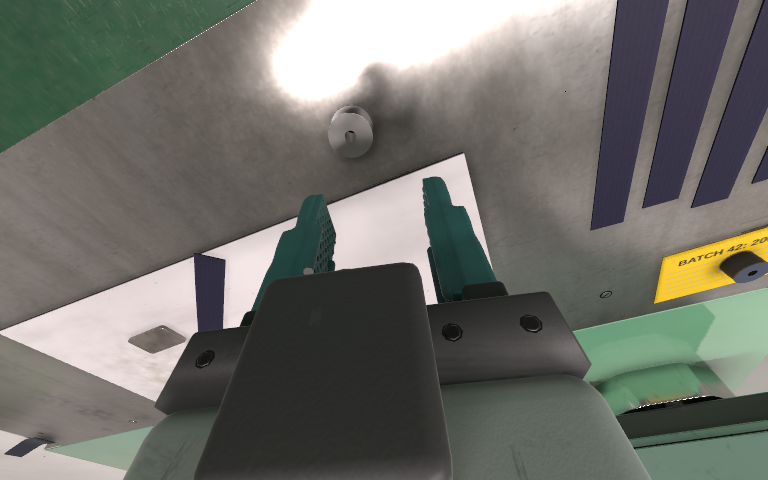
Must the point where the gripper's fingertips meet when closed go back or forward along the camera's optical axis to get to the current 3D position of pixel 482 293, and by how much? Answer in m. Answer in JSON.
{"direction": "back", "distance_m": 0.073}

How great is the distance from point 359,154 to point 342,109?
2.9cm

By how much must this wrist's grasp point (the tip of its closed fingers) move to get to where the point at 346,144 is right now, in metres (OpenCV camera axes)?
(-0.019, -0.042, 0.021)

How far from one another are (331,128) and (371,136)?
24 millimetres

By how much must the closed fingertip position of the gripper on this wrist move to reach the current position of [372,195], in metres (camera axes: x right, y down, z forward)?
(-0.004, -0.016, 0.059)

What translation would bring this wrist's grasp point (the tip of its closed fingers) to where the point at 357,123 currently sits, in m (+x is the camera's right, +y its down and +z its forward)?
(-0.012, -0.051, 0.014)

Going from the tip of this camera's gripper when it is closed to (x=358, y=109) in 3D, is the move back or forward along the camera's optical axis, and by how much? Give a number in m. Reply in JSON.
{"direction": "forward", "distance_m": 0.023}

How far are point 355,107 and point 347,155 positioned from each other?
0.03m

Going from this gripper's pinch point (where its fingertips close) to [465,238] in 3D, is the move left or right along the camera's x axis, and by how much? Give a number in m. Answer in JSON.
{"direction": "right", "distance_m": 0.034}

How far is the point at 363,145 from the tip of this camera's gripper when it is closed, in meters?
0.05

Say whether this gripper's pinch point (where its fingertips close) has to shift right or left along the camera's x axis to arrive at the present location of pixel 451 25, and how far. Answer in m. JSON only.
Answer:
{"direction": "right", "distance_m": 0.040}

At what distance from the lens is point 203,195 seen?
0.22 m

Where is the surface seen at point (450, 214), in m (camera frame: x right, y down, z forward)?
(0.027, -0.010, 0.118)

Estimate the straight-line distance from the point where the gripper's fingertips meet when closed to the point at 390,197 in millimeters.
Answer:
63

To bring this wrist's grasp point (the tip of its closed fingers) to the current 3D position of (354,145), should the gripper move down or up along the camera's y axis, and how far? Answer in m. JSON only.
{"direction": "up", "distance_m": 0.041}

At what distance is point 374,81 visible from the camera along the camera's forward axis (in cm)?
17.1

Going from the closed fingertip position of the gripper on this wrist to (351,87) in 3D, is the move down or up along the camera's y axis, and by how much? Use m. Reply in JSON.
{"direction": "up", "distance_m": 0.074}

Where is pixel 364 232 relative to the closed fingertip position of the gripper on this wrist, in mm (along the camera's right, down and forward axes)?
(-12, 11, 81)

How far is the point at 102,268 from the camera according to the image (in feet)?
0.86

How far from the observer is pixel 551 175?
21.4 cm
